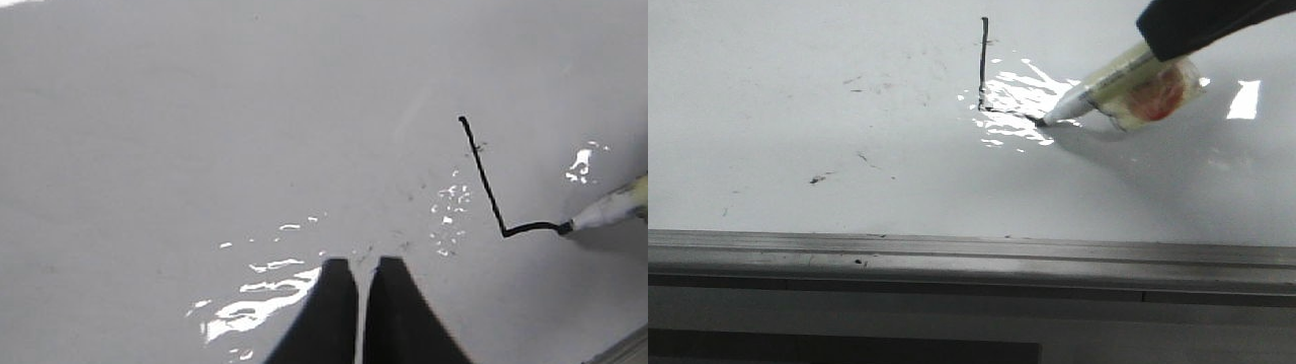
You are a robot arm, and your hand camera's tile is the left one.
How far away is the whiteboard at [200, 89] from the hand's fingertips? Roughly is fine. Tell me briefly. The gap between the jaw tips and the whiteboard at [200, 89] is about 17 centimeters.
